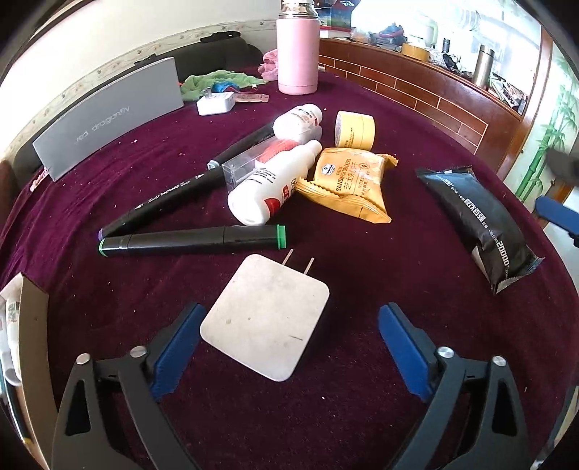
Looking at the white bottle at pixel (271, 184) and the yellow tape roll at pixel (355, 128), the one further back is the yellow tape roll.
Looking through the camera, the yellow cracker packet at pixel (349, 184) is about 5 inches away.
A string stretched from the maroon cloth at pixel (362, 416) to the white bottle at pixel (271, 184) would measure 5 inches.
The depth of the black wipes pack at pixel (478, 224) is 5 inches.
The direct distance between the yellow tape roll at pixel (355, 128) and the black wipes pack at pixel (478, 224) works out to 5 inches.
